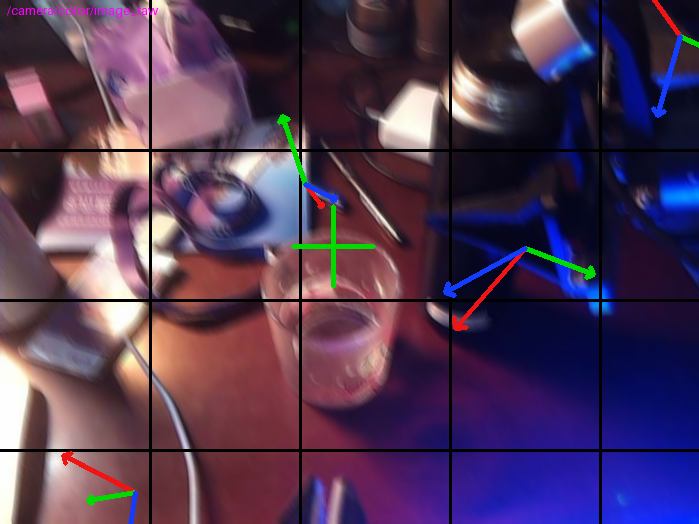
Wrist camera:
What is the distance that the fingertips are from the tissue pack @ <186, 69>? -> ~42cm
